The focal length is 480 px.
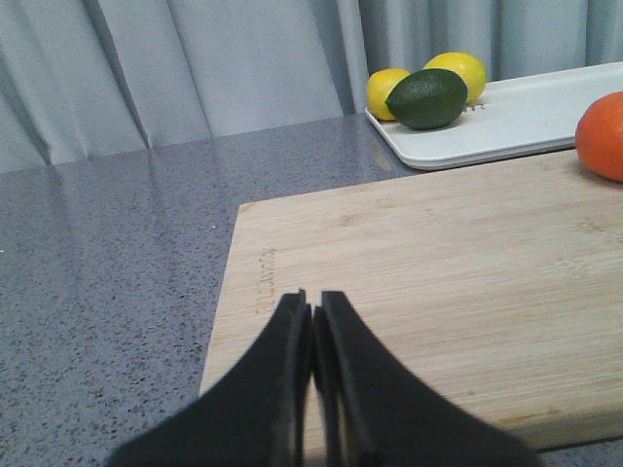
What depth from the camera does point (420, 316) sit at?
0.217 m

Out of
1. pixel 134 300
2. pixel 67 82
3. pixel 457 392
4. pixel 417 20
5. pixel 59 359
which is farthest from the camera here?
pixel 417 20

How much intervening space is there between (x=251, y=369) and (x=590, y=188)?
30.4 centimetres

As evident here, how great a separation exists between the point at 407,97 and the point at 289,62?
205 mm

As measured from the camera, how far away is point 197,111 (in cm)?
66.0

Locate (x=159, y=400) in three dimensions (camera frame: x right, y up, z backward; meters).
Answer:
(-0.069, -0.085, -0.217)

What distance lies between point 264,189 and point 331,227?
0.152m

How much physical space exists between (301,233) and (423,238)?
3.15 inches

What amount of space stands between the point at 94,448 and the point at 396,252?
0.569 feet

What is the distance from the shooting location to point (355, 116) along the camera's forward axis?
2.171 feet

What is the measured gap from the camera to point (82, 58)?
1.995 ft

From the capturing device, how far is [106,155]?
0.666 m

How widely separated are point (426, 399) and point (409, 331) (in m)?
0.143

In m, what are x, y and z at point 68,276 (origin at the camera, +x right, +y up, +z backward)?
(-0.176, -0.047, -0.347)

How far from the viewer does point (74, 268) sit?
359mm

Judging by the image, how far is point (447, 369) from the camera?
0.609 ft

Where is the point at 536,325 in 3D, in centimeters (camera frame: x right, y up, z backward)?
(9.4, -4.7, -20.1)

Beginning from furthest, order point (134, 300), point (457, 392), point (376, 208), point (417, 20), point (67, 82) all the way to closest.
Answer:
point (417, 20) > point (67, 82) > point (376, 208) > point (134, 300) > point (457, 392)

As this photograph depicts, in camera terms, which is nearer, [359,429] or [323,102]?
[359,429]

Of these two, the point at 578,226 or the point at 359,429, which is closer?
the point at 359,429

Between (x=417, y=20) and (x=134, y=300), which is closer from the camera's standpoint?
(x=134, y=300)

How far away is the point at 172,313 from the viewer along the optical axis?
281 millimetres

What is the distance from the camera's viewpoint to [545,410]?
0.533ft
